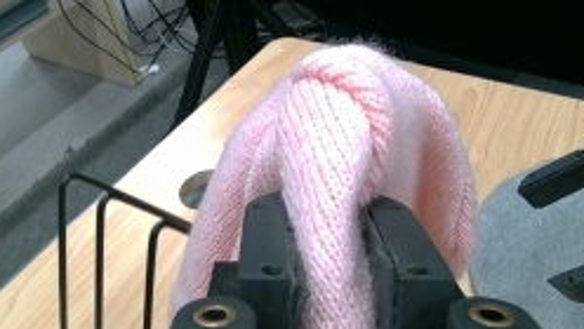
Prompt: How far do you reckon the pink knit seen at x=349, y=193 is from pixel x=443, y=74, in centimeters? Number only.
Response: 48.1

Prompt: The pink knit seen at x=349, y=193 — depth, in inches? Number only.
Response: 3.7

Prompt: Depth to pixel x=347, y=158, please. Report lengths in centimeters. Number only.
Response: 9.6

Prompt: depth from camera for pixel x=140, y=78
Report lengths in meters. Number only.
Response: 1.682

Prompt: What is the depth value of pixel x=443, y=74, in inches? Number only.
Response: 21.4

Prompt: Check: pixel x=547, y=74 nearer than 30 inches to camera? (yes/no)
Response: no

